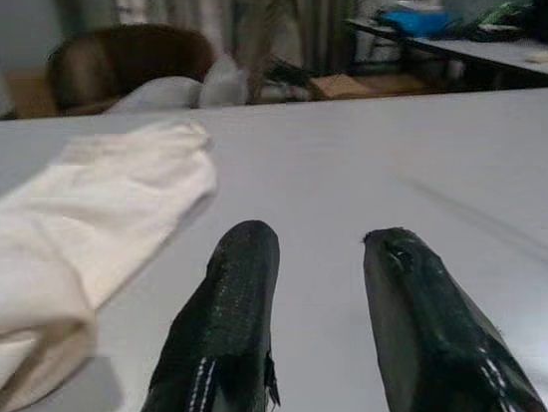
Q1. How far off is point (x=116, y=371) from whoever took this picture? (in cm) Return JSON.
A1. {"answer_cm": 21.2}

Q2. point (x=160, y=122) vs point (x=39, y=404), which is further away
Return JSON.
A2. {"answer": "point (x=160, y=122)"}

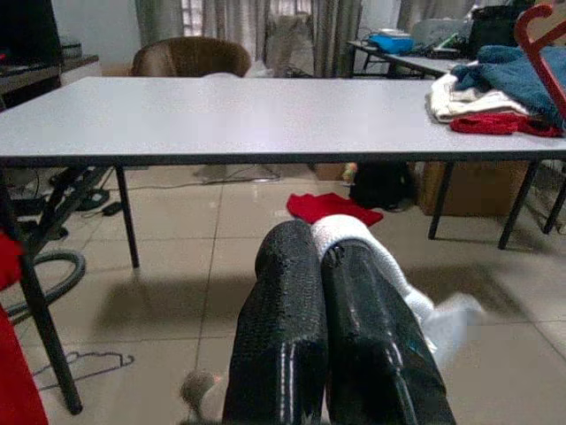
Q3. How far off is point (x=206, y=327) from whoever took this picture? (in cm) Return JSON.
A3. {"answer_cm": 110.0}

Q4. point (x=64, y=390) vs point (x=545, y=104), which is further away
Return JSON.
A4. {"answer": "point (x=64, y=390)"}

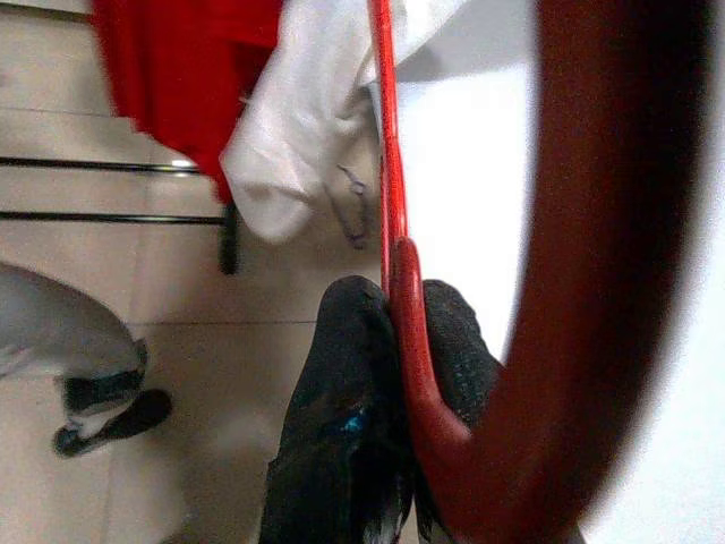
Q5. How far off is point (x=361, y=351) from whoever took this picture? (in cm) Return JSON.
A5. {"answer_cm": 6.4}

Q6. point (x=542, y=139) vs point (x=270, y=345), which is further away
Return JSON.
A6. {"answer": "point (x=270, y=345)"}

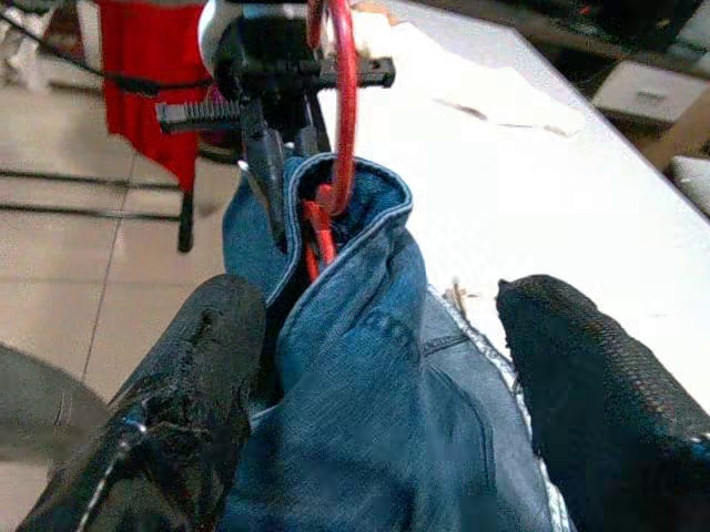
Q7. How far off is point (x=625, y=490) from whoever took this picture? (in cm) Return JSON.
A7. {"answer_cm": 6.2}

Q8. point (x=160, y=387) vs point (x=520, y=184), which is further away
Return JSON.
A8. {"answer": "point (x=520, y=184)"}

